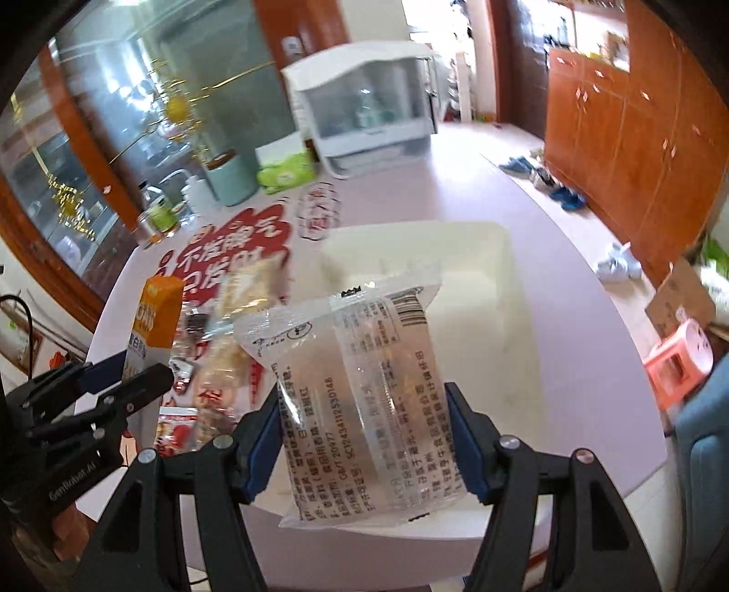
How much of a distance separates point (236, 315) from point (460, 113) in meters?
3.19

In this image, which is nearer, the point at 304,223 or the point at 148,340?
the point at 148,340

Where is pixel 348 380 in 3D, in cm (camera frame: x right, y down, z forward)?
(-0.6, 2.5, 10.1)

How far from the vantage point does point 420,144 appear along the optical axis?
0.52m

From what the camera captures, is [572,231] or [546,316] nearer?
[546,316]

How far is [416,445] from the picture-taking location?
9.3 cm

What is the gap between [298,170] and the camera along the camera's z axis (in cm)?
57.3

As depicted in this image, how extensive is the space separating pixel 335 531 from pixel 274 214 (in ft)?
1.90

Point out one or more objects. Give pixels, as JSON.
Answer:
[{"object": "clear snack packet", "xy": [360, 387]}]

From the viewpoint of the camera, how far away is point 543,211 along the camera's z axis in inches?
15.81

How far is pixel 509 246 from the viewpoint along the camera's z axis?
266mm

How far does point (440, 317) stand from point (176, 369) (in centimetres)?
39.5

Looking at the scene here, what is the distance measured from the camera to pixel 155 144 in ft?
4.62

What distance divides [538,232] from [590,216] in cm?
159.3

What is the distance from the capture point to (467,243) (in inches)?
12.45

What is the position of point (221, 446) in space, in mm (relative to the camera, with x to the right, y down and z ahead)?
(-44, 40, 69)

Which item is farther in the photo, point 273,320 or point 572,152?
point 572,152

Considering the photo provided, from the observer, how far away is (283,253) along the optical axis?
18.38 inches
